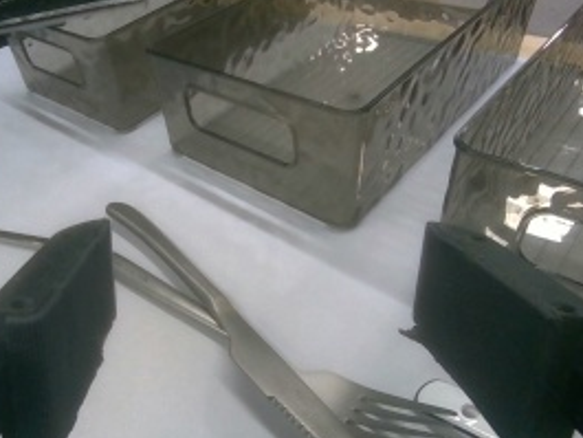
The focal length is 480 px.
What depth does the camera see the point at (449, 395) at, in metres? 0.205
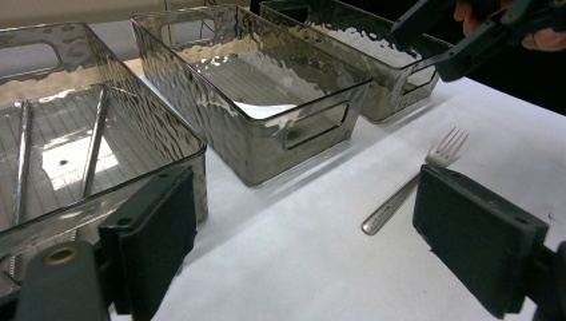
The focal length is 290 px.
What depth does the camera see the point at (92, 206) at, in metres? 0.152
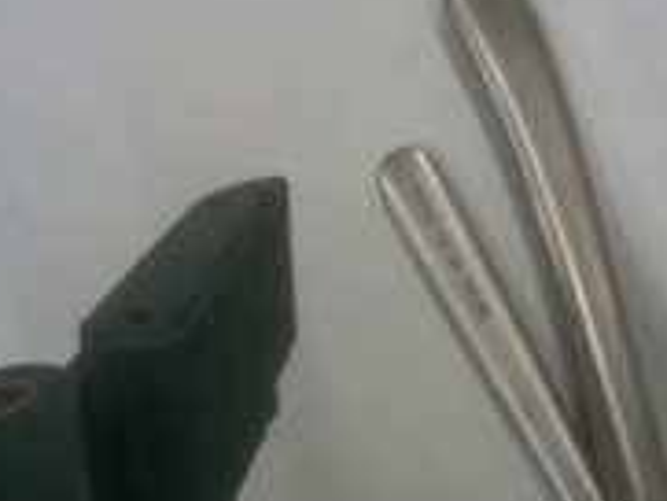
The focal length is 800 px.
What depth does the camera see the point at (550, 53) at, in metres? 0.153
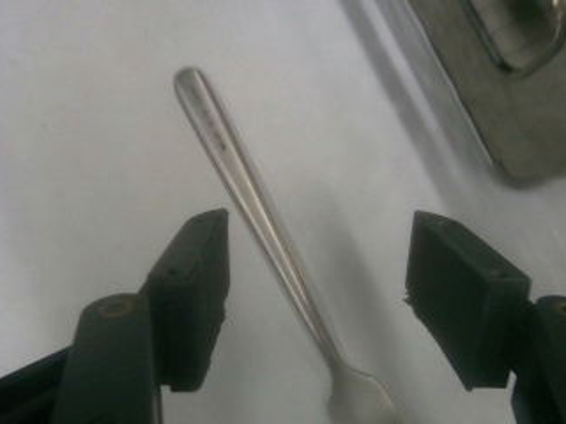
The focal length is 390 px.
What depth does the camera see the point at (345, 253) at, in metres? 0.146
